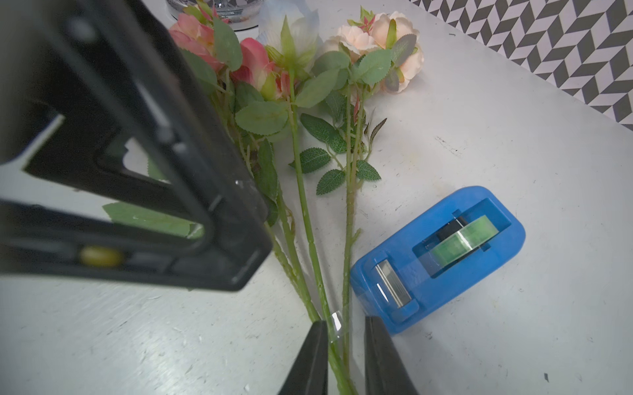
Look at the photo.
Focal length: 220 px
<question>Give an estimate of the overall length of the small blue plastic tape dispenser. Measure in cm.</question>
<answer>Around 12.0 cm long.</answer>
<question>If I'm looking through this camera, how far away is the small blue plastic tape dispenser (cm)?</question>
<answer>Roughly 14.3 cm from the viewpoint.</answer>
